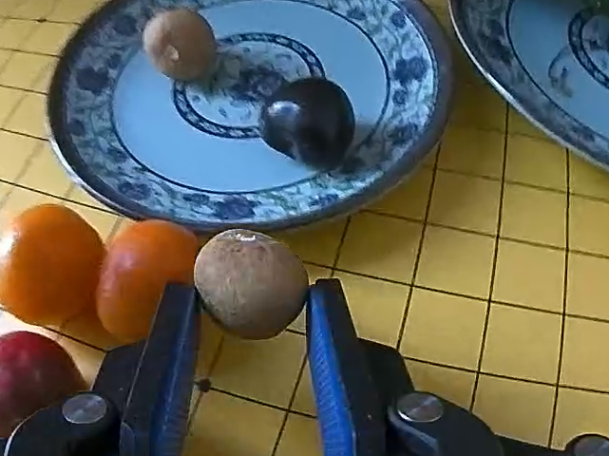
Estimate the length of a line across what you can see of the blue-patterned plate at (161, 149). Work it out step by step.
Actual size ≈ 14.5 cm
Edges: (49, 93), (451, 86)
Size in the image = sqrt((451 - 49)^2 + (93 - 86)^2) = 402 px
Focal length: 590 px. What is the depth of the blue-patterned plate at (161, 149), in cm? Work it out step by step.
Depth = focal length * actual size / size in the image = 590 * 14.5 / 402 = 21.3 cm
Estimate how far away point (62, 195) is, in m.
0.197
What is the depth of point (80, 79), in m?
0.219
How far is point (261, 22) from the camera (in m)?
0.240
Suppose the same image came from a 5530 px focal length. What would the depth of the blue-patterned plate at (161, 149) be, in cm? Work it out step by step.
Depth = focal length * actual size / size in the image = 5530 * 14.5 / 402 = 199.5 cm
